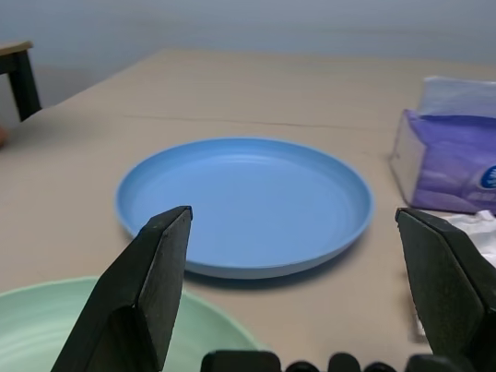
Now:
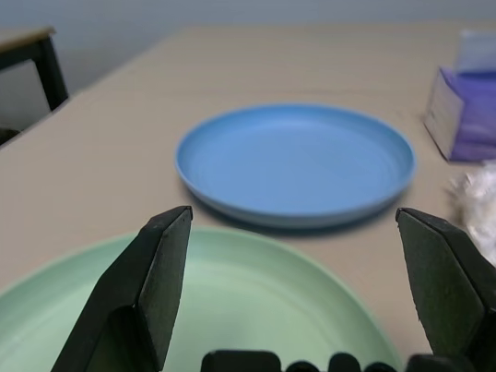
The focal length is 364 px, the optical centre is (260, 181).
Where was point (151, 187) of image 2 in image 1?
[91, 221]
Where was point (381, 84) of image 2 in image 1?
[351, 121]
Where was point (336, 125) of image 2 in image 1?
[297, 162]
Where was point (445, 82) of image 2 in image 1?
[409, 125]
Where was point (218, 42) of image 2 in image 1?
[195, 68]
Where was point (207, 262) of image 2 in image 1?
hidden
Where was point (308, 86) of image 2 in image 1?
[278, 119]
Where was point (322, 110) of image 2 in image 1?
[284, 146]
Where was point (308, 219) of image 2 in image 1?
[250, 269]
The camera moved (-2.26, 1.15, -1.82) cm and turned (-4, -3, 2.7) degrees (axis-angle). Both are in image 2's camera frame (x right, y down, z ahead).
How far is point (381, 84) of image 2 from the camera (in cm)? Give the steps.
Match in image 1: (351, 121)
Lens distortion: small
Corrected for the turn = (351, 121) rotated by (4, 3, -2.7) degrees = (369, 89)
Disparity in x = 369 - 381 = -12 px
Pixels from centre = 369 - 260 = 109 px
Depth = (focal length * move right - pixels from centre * move ahead) / disparity = (364 * (-2.26) - 109 * (-1.82)) / (-12) = (-822.64 - (-198.38)) / (-12) = -624.26 / (-12) = 52.0 cm
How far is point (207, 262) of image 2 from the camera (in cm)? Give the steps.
Match in image 1: hidden, so can't triangulate
Estimated depth ≈ 21.8 cm
